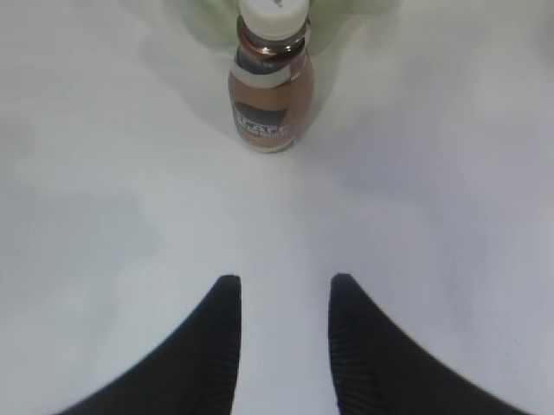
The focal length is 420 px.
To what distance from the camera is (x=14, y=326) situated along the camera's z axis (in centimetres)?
31.7

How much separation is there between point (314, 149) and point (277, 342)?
0.15 m

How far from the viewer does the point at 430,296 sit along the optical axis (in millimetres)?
329

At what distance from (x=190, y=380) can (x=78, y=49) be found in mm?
366

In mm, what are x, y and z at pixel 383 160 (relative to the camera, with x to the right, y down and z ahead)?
(87, -27, 350)

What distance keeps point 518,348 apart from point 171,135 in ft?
1.04

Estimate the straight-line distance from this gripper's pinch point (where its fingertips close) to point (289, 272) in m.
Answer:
0.21

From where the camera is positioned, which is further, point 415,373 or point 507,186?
point 507,186

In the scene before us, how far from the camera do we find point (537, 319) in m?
0.33

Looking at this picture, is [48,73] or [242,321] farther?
[48,73]

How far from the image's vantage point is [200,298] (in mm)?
325

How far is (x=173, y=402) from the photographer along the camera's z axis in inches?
2.50

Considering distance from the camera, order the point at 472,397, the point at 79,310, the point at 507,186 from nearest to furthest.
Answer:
the point at 472,397 < the point at 79,310 < the point at 507,186

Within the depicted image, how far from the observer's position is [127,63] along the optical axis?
36.3 centimetres

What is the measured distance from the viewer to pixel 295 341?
1.049 ft

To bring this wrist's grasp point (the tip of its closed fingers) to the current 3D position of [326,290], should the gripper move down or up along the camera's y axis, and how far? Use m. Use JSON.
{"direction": "down", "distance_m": 0.043}

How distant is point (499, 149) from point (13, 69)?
0.41 meters

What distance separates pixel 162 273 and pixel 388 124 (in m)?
0.22

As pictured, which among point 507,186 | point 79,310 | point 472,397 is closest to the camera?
point 472,397

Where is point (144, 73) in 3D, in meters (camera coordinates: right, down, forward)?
(-0.112, -0.101, 0.362)

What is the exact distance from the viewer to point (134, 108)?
35.5 centimetres

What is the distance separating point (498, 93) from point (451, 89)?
40 millimetres

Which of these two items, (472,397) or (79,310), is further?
(79,310)

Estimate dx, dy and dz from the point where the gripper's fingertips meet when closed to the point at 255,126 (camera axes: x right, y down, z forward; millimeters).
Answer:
(-17, -77, 168)

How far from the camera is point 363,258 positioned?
33.3 cm

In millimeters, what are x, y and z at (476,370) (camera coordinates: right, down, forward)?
(147, 132, 319)

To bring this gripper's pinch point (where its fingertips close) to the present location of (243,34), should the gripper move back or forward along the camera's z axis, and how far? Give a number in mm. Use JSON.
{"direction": "forward", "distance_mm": 94}
